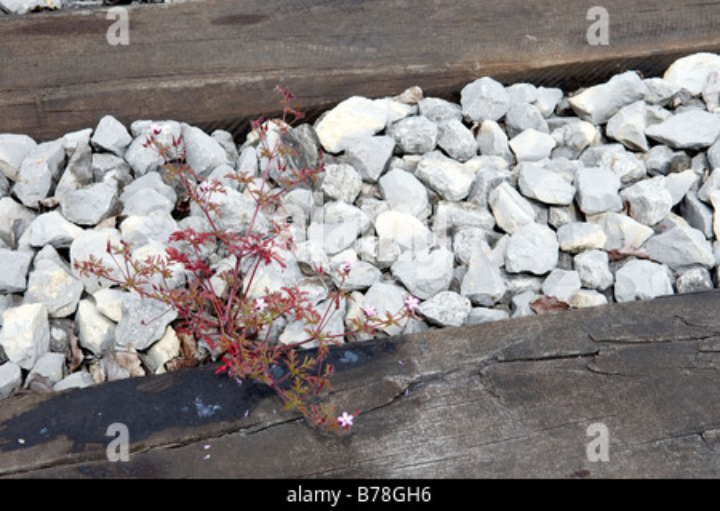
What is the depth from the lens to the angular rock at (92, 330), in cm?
249.2
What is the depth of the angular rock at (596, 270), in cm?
271.7
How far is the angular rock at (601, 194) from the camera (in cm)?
291.0
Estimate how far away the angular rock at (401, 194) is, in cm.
294.9
